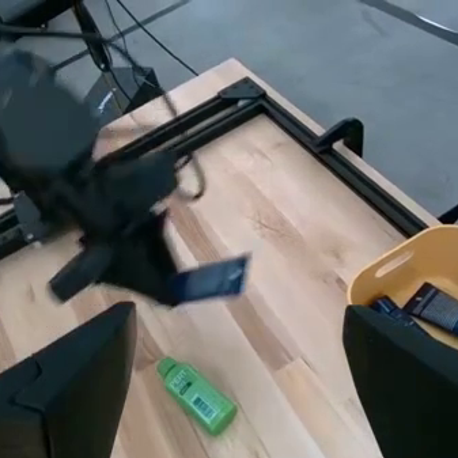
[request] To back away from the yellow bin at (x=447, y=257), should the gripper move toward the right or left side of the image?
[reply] left
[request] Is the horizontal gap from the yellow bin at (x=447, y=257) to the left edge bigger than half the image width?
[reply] yes
